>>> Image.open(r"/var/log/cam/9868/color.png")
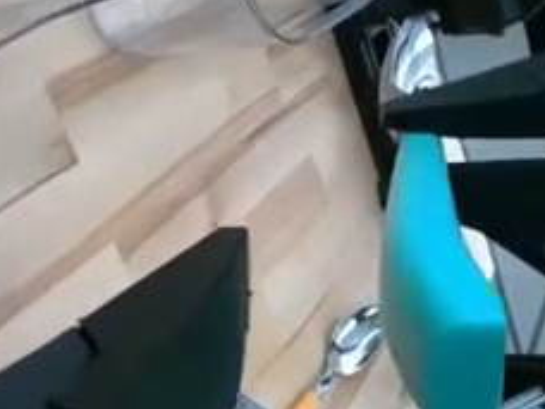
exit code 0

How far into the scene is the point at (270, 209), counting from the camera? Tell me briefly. Approximately 0.521 meters.
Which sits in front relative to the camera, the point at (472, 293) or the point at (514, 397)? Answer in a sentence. That's the point at (472, 293).
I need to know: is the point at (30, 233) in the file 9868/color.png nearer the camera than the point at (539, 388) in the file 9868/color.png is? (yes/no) yes
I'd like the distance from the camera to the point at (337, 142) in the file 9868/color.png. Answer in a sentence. The camera is 0.599 meters from the point at (337, 142) in the file 9868/color.png.
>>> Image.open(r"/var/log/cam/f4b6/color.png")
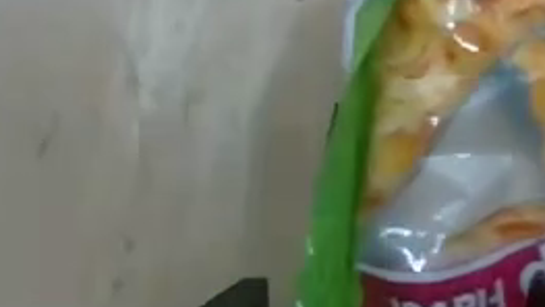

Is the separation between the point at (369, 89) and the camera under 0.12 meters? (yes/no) yes
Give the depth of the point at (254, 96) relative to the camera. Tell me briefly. 0.121 meters or so.
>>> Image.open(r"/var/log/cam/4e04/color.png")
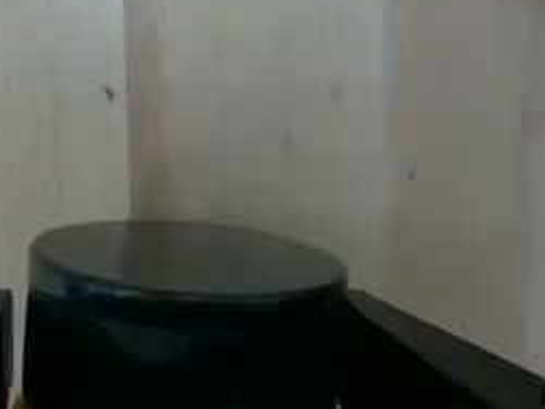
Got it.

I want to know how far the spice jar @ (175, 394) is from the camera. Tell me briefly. 0.081 meters, roughly.
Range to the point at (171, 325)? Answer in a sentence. It's 0.080 meters away.
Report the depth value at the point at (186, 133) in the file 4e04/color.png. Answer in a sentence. That's 0.122 meters.
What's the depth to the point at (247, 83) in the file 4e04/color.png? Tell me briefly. About 0.124 meters from the camera.
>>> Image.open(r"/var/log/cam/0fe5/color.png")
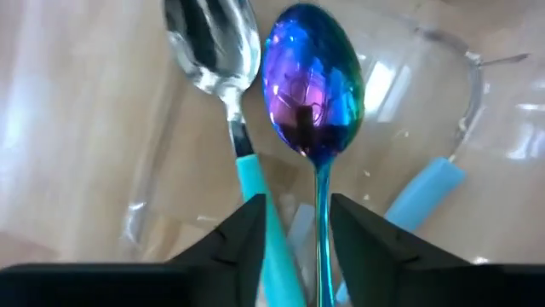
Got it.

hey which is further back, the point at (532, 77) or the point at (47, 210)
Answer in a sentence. The point at (47, 210) is farther.
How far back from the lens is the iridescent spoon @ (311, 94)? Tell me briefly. Depth: 0.108 meters.
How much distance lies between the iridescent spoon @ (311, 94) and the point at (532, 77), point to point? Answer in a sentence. It comes to 0.105 meters.
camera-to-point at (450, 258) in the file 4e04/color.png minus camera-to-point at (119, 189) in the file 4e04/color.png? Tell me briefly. About 0.021 meters.
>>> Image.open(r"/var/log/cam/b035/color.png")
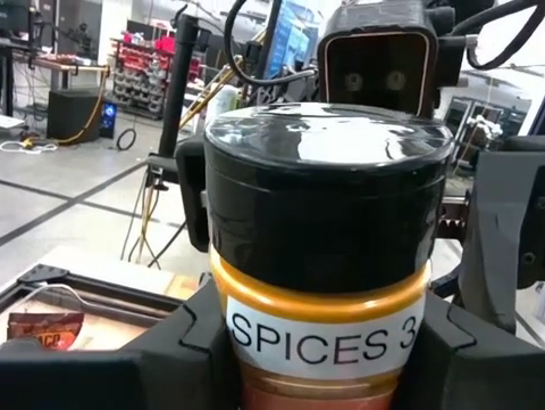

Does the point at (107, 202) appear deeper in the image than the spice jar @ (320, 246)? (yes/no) yes
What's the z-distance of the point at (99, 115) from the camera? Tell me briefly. Roughly 4.620 meters.
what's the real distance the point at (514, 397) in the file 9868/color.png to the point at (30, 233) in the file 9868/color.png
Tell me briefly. Roughly 0.478 meters in a straight line.
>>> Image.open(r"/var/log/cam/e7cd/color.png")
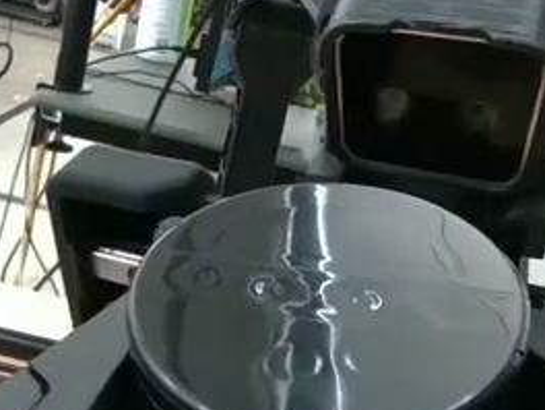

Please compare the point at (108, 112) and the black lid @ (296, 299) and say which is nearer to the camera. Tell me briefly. The black lid @ (296, 299).
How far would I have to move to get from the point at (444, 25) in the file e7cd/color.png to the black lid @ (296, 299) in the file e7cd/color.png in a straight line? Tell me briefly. Estimated: 0.078 meters.
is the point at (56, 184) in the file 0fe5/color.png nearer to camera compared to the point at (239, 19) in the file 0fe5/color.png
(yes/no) no
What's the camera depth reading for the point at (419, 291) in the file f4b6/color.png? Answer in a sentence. I'd estimate 0.098 meters.
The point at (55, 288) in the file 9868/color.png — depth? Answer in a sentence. The depth is 0.376 meters.
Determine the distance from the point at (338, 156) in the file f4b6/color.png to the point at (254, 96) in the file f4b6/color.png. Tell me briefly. Approximately 0.027 meters.
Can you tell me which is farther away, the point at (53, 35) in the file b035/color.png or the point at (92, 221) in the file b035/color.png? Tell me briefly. Farther: the point at (53, 35) in the file b035/color.png
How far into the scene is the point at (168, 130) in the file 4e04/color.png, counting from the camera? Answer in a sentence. The depth is 0.121 meters.
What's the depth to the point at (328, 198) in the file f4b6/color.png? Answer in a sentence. It's about 0.100 meters away.
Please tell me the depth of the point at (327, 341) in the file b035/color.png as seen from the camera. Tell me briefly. Looks like 0.058 meters.
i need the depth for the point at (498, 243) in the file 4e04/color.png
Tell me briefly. Roughly 0.143 meters from the viewpoint.
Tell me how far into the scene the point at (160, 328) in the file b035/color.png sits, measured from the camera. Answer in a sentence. It's roughly 0.064 meters from the lens.
